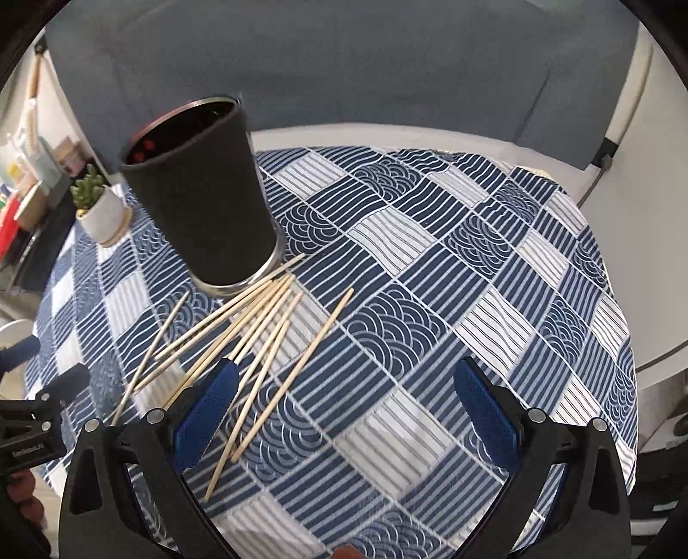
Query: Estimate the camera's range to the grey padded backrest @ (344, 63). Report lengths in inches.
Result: I'd estimate 11.8 in.
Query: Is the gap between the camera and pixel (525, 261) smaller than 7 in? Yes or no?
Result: no
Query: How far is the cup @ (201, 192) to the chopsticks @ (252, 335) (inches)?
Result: I'd say 5.3 in.
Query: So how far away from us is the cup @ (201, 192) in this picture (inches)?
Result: I'd say 6.0 in.
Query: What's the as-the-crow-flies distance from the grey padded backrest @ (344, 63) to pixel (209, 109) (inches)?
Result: Approximately 10.1 in.
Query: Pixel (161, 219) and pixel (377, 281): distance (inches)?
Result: Just about 8.0 in.
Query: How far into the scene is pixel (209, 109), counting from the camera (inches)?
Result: 6.6 in.
